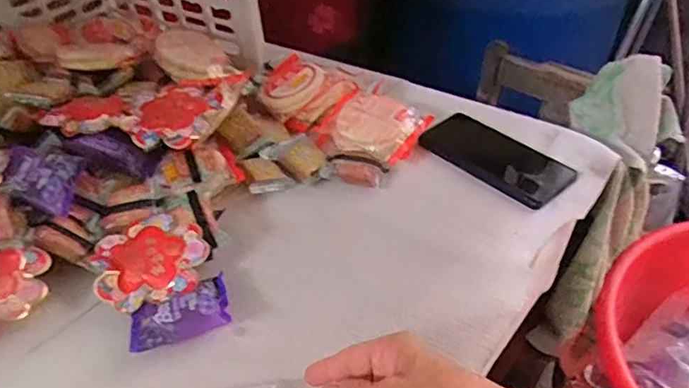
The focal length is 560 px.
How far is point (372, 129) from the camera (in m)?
0.608
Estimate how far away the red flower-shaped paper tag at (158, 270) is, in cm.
49.2
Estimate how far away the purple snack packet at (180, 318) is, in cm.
46.0
